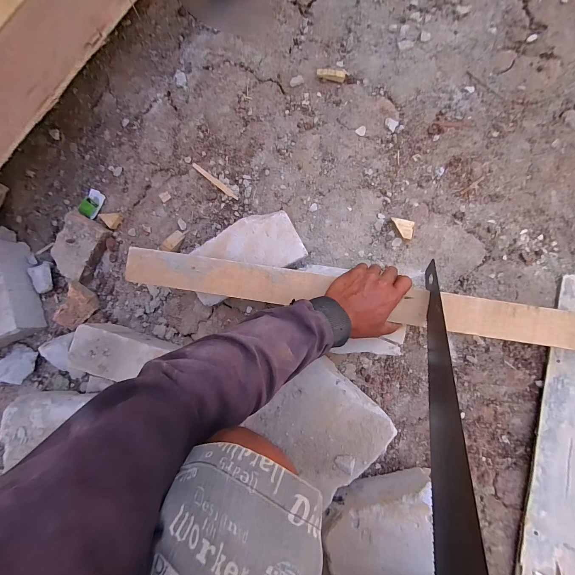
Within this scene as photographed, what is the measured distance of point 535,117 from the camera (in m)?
0.53

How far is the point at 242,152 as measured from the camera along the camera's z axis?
580 mm

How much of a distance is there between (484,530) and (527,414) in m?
0.21

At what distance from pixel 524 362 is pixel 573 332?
123 mm

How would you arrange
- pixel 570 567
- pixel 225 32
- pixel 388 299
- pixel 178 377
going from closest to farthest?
pixel 178 377 → pixel 388 299 → pixel 570 567 → pixel 225 32

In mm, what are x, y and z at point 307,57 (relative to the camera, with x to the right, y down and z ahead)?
(40, -459, 583)

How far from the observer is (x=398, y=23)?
0.57 m

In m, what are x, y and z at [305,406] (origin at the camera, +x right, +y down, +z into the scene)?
(0.028, 0.191, 0.471)

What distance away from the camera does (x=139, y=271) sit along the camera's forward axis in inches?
17.86

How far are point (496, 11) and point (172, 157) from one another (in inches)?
26.92

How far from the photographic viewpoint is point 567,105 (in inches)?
20.68

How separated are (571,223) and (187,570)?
705mm

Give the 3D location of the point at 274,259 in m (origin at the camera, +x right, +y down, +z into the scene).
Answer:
(-0.022, -0.046, 0.478)

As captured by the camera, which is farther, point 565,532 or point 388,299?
point 565,532

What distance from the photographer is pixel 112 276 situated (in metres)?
0.62

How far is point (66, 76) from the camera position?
0.47m

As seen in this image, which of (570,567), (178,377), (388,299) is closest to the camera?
(178,377)

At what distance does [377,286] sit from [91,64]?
72.4 cm

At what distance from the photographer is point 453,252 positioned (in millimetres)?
531

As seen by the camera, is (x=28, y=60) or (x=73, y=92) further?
(x=73, y=92)

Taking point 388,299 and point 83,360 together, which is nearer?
point 388,299

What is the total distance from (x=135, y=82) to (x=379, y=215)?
56.3 cm

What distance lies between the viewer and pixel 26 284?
614mm
